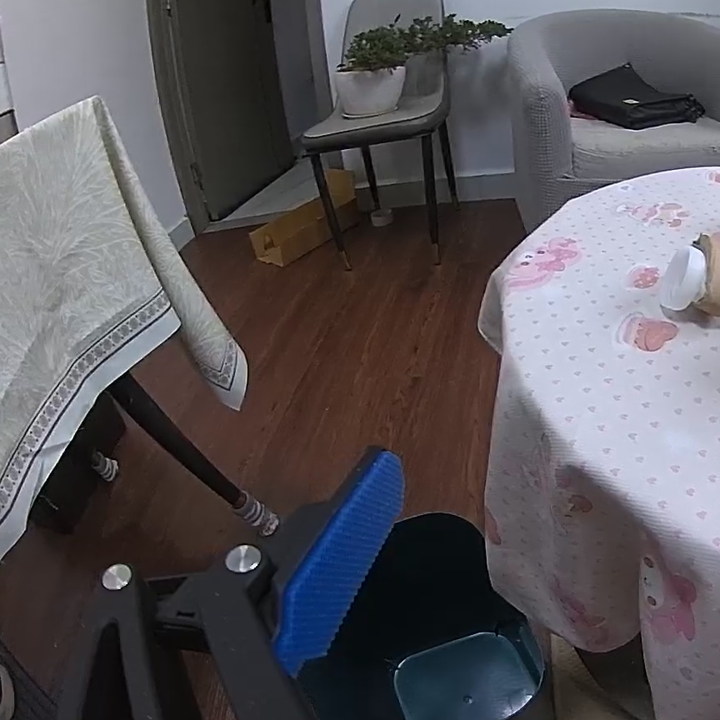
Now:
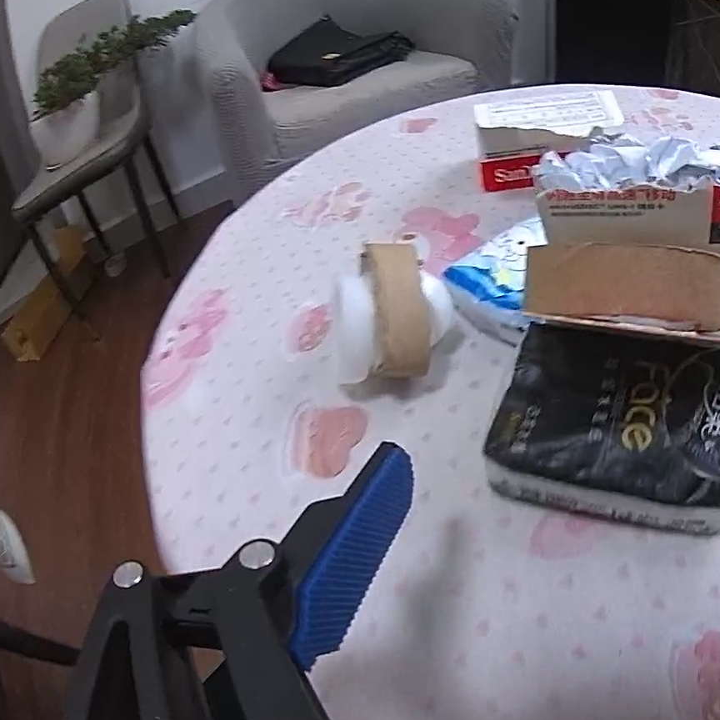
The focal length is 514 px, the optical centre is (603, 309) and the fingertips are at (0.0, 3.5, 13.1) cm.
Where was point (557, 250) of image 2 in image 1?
out of view
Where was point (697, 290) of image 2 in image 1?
out of view
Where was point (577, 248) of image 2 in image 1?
out of view
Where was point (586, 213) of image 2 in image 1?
out of view
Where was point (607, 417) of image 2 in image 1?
out of view
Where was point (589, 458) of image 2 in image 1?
out of view
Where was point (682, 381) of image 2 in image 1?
out of view
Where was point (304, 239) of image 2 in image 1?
[639, 228]
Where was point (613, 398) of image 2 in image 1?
out of view
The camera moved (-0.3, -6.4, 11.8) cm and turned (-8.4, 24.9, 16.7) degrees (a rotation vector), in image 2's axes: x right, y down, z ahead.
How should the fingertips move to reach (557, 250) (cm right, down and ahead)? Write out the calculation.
Same point in image 1: out of view, so can't triangulate
Depth ≈ 14.9 cm
Right of the camera = (x - centre x) × depth / focal length = (557 - 603) × 14.9 / 514 = -1.3 cm
Down from the camera = (y - centre y) × depth / focal length = (250 - 309) × 14.9 / 514 = -1.7 cm
From the fingertips = (right, down, depth) - fingertips = (-1.3, -1.7, 14.9) - (0.0, 3.5, 13.1) = (-1.3, -5.2, 1.8) cm
Between the fingers? no
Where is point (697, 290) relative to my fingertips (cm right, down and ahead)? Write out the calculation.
Same point in image 1: out of view, so can't triangulate
Depth ≈ 14.4 cm
Right of the camera = (x - centre x) × depth / focal length = (697 - 603) × 14.4 / 514 = 2.6 cm
Down from the camera = (y - centre y) × depth / focal length = (290 - 309) × 14.4 / 514 = -0.5 cm
From the fingertips = (right, down, depth) - fingertips = (2.6, -0.5, 14.4) - (0.0, 3.5, 13.1) = (2.6, -4.0, 1.3) cm
Between the fingers? no
